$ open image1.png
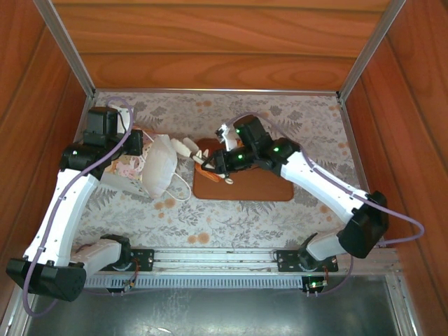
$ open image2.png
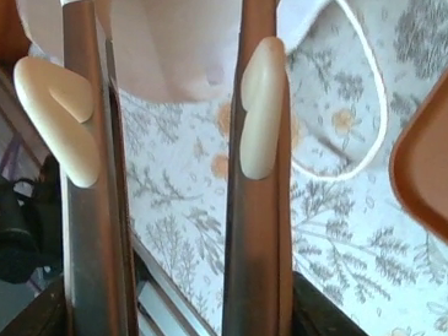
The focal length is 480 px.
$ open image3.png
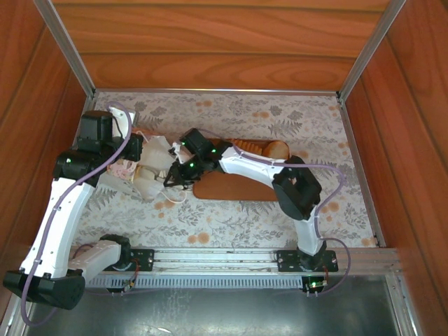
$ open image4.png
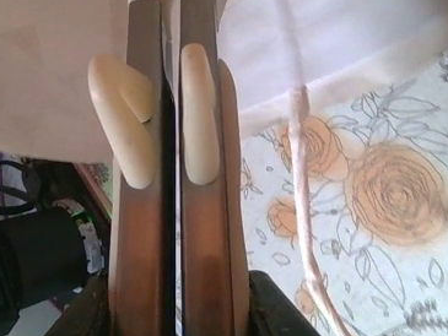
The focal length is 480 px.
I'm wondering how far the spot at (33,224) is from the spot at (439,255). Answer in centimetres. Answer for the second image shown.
31.3 cm
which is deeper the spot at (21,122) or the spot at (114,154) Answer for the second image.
the spot at (21,122)
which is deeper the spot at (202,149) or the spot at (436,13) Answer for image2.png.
the spot at (202,149)
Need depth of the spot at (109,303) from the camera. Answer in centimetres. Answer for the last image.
8.0 cm
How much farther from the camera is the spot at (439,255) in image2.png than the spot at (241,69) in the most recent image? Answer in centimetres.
6.0 cm
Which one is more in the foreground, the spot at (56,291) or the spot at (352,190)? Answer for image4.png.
the spot at (352,190)
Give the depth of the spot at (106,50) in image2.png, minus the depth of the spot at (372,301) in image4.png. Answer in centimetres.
-11.4 cm
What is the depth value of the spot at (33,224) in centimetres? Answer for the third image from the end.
40.9 cm
